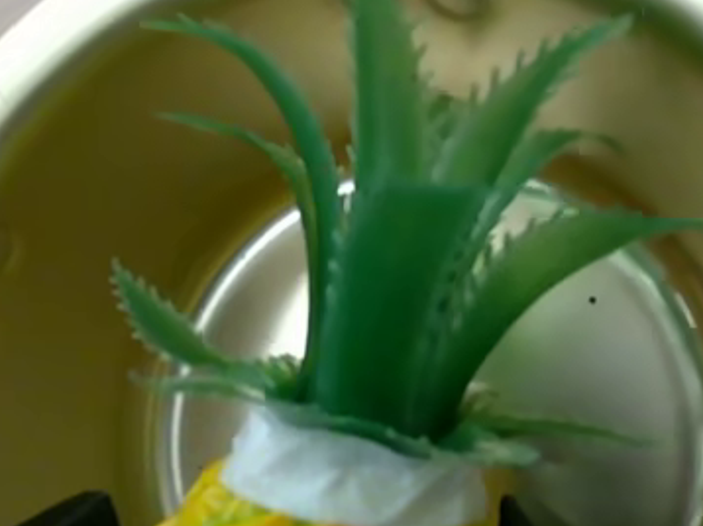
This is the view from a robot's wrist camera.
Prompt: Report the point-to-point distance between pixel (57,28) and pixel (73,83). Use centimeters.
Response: 0.9 cm

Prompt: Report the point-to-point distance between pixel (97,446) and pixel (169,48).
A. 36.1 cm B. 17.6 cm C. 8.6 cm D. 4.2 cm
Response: C. 8.6 cm

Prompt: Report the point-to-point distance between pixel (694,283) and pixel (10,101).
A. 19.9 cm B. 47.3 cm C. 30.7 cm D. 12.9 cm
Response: D. 12.9 cm

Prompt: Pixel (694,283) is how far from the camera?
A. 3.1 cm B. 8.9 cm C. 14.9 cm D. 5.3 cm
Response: C. 14.9 cm

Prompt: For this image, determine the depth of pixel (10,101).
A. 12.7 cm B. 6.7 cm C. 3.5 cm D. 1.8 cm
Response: A. 12.7 cm

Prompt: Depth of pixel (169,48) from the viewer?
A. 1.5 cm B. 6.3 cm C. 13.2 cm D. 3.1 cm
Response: C. 13.2 cm

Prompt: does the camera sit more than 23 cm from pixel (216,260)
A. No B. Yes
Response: A. No

